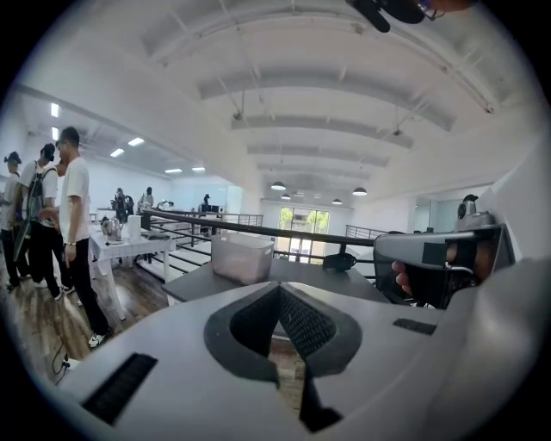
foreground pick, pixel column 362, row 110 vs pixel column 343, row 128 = pixel column 362, row 110
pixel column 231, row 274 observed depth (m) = 0.7
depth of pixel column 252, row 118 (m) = 3.1
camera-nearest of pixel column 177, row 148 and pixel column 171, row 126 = pixel column 171, row 126
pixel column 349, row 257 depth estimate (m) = 1.1
